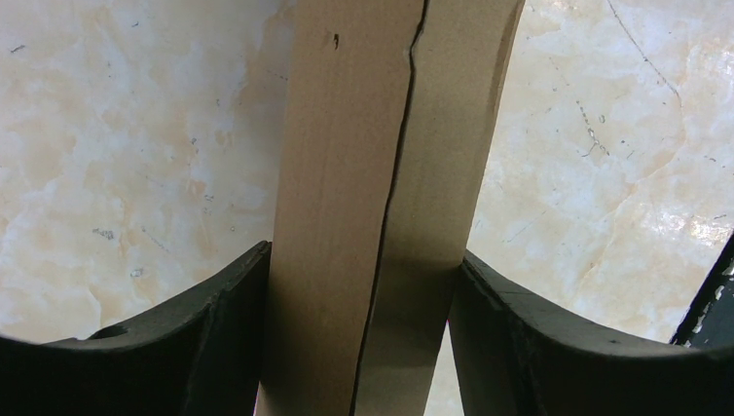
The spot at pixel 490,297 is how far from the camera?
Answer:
9.9 cm
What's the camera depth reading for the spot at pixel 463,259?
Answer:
12.4 cm
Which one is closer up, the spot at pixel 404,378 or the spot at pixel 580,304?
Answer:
The spot at pixel 404,378
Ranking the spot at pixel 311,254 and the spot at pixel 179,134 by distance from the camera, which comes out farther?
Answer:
The spot at pixel 179,134
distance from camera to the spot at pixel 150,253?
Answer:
21.3 cm
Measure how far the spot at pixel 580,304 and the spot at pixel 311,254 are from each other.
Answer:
18.5 cm
